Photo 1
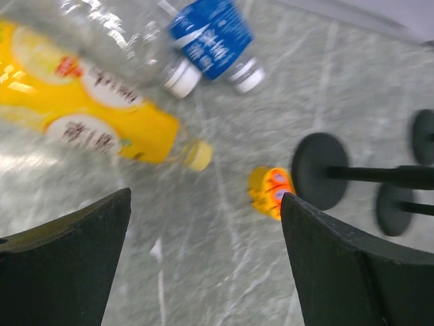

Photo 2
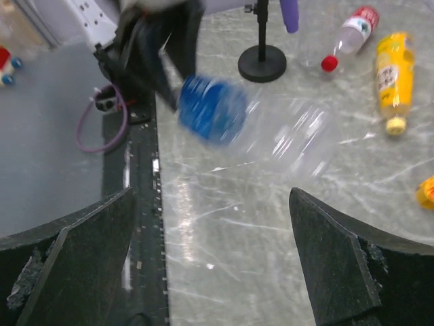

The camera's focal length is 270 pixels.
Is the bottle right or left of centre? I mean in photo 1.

left

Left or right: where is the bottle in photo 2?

right

